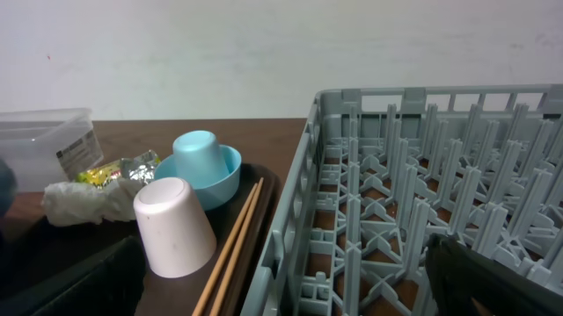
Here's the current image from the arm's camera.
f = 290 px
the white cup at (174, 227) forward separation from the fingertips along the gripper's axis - 14.1 cm
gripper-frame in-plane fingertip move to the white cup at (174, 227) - Left: 9.8 cm; down: 9.9 cm
